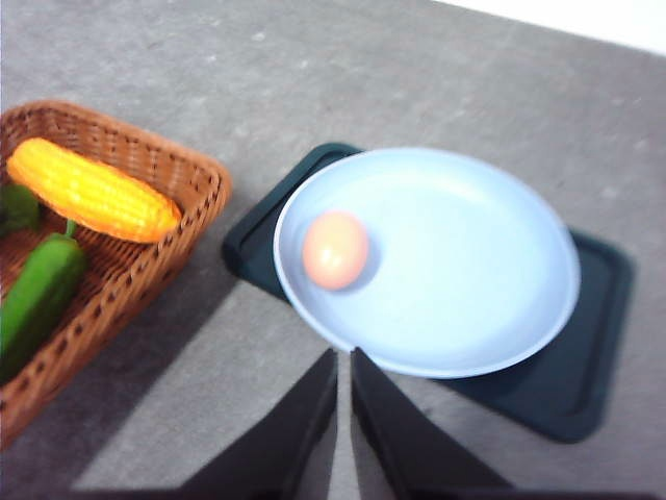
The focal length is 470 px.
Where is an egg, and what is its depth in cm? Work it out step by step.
Location: (336, 244)
Endpoints: (326, 287), (345, 211)
Apparent span = sqrt((345 - 326)^2 + (287 - 211)^2) = 78 px
True span: about 5.2 cm
Distance = focal length * true span / apparent span = 470 * 5.2 / 78 = 31.3 cm
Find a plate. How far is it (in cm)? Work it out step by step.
Location: (468, 283)
Endpoints: (275, 237), (579, 288)
Apparent span = sqrt((579 - 275)^2 + (288 - 237)^2) = 308 px
True span: about 19.4 cm
Distance = focal length * true span / apparent span = 470 * 19.4 / 308 = 29.6 cm
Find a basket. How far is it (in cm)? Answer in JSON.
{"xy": [128, 273], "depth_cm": 25.5}
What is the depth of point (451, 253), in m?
0.337
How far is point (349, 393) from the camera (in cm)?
11.0
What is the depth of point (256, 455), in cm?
7.3
